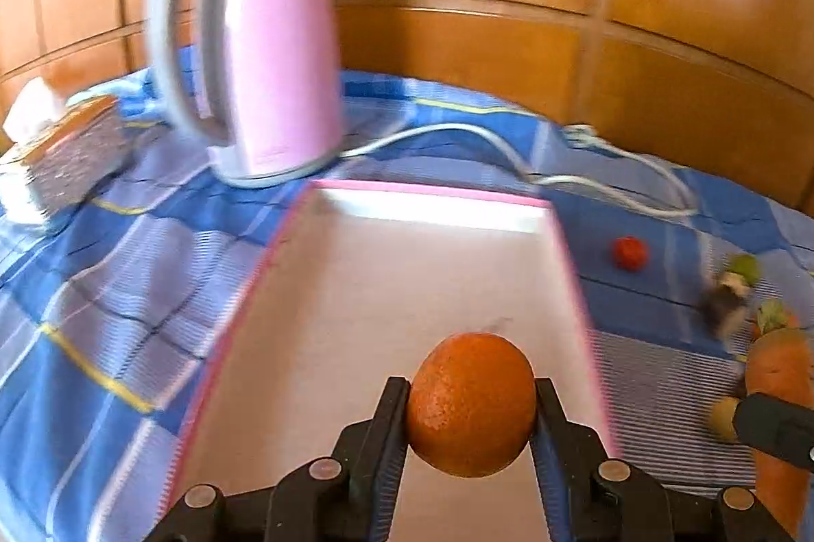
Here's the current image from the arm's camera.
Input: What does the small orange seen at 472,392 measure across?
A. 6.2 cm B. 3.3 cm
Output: B
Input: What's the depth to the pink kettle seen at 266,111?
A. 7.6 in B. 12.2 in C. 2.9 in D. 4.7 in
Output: B
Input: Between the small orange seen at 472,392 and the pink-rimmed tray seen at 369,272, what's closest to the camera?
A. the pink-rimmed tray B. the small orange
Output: B
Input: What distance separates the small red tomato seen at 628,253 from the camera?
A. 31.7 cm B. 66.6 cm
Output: A
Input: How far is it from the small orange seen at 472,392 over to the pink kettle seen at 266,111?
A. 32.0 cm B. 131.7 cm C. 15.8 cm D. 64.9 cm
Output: A
